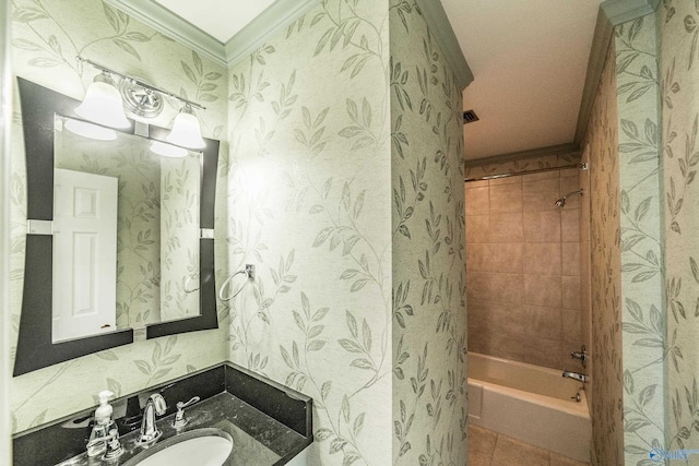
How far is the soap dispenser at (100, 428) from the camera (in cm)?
86.2
